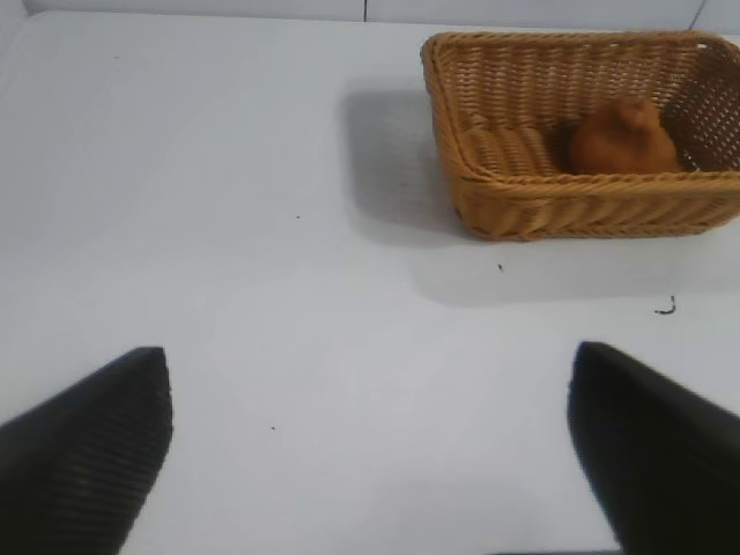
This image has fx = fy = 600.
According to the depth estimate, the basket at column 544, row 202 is 416mm from the camera.
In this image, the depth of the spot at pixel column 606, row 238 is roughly 489mm.
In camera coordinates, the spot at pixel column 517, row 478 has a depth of 366mm.
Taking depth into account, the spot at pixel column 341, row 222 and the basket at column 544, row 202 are 162mm apart.
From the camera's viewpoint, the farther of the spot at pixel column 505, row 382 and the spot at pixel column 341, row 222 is the spot at pixel column 341, row 222.
